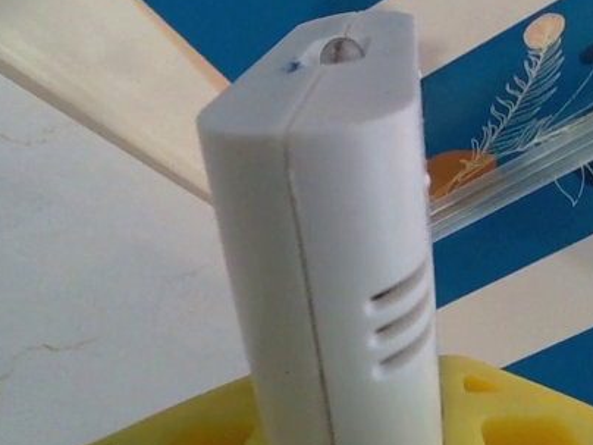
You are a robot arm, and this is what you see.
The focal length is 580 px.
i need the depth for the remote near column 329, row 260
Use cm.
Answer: 4.9 cm
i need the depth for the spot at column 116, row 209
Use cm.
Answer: 55.1 cm
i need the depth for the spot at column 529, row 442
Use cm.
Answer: 7.1 cm
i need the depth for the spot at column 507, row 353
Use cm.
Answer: 75.4 cm
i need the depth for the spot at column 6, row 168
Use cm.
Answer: 45.8 cm
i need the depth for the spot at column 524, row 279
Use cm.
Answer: 77.5 cm
